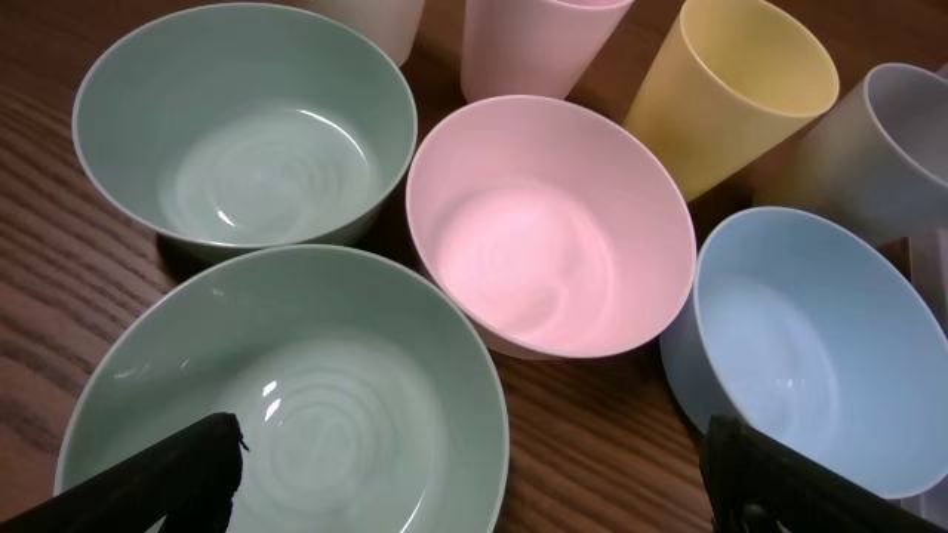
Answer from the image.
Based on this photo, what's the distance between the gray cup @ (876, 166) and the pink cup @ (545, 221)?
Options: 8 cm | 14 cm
14 cm
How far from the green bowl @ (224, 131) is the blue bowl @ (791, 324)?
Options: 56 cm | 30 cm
30 cm
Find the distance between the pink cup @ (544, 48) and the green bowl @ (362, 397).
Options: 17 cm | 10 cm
17 cm
